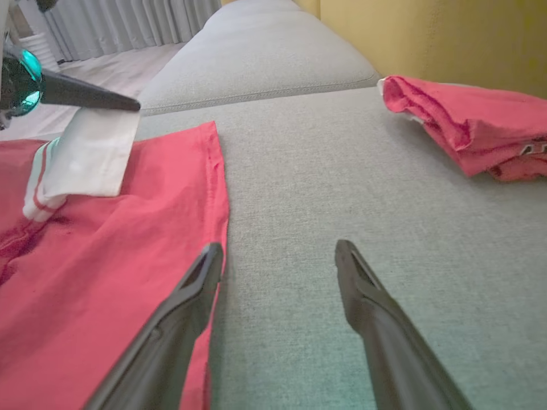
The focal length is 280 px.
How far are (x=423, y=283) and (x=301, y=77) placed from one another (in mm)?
515

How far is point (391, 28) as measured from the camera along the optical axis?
0.580 m

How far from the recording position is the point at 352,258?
0.093 m

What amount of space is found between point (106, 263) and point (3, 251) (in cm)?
7.9

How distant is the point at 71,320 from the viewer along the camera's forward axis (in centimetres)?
14.7

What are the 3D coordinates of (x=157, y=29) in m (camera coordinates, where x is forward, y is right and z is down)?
(3.188, -1.271, -1.926)

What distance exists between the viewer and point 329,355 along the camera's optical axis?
13.4cm

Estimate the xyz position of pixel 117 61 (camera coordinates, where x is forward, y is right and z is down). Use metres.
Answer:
(2.878, -1.561, -1.435)

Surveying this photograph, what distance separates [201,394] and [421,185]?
20.2cm

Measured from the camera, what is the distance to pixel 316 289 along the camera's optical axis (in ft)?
0.522

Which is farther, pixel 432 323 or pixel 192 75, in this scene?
pixel 192 75

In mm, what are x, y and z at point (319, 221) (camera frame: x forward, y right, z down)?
(196, 33, 12)

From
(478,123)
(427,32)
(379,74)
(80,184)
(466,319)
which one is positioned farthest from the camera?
(379,74)

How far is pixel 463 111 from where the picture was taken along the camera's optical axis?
0.205 meters

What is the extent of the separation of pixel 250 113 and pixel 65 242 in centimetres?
25.2

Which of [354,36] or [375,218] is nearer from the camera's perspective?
[375,218]

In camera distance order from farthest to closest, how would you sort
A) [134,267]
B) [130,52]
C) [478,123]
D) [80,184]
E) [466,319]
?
[130,52]
[80,184]
[478,123]
[134,267]
[466,319]

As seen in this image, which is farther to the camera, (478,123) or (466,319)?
(478,123)

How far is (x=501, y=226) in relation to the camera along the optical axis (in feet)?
0.591

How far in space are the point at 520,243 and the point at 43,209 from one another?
319 millimetres

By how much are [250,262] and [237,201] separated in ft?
0.194

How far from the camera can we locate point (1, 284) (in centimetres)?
17.0

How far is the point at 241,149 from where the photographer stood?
0.279 m
